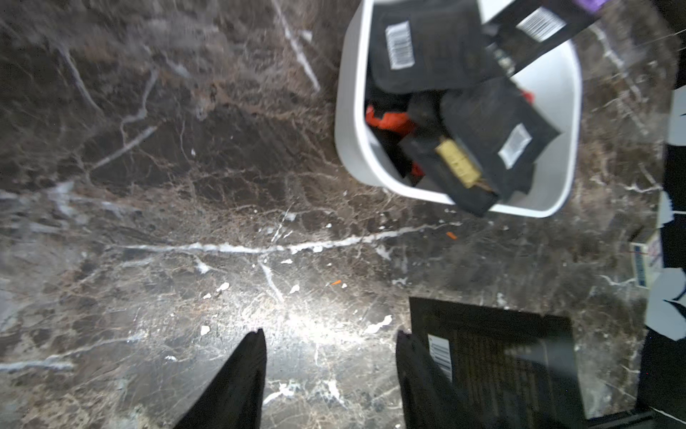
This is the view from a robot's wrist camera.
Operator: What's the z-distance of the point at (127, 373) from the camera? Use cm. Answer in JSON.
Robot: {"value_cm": 15.7}
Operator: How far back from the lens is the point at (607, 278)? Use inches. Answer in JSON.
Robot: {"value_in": 16.1}
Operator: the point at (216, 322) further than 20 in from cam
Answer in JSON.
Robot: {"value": false}
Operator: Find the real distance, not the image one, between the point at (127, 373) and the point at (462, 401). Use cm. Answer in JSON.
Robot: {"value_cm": 20.0}
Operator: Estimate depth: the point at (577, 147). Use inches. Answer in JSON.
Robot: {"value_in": 14.2}
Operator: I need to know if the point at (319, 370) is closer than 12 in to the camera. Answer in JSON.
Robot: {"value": true}
